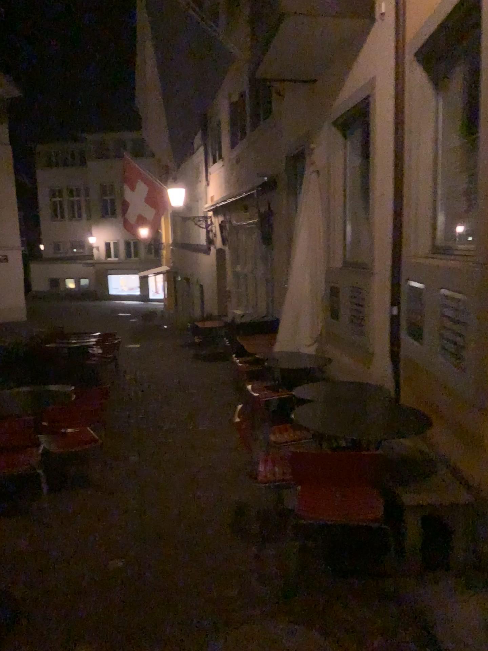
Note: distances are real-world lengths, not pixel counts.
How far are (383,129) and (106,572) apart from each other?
154 inches

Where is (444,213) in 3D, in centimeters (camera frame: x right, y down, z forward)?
(136, -71, 366)

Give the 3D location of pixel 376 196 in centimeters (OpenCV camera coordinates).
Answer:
(118, -109, 481)

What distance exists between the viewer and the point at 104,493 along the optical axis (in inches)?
163

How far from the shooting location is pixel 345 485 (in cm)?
253

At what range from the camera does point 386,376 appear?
15.7ft

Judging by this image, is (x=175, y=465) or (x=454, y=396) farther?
(x=175, y=465)

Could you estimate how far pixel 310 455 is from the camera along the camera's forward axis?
255 centimetres

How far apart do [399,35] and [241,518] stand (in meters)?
3.74

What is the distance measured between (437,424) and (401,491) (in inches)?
29.2

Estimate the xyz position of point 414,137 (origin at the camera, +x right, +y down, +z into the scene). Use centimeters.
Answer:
(120, -127, 381)

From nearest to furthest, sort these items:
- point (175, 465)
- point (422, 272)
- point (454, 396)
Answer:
point (454, 396) < point (422, 272) < point (175, 465)

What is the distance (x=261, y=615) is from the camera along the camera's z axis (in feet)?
8.27

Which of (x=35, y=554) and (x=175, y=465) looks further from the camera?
(x=175, y=465)

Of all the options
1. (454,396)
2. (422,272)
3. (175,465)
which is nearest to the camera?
(454,396)

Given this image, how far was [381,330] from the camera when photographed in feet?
15.8

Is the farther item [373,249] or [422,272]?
[373,249]

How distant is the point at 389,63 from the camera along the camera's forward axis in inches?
174

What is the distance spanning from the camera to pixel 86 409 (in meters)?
4.03

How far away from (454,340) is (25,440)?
2.76 meters

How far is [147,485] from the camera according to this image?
14.1 feet

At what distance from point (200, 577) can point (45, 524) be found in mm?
1304

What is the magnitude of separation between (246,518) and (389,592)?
3.66 ft
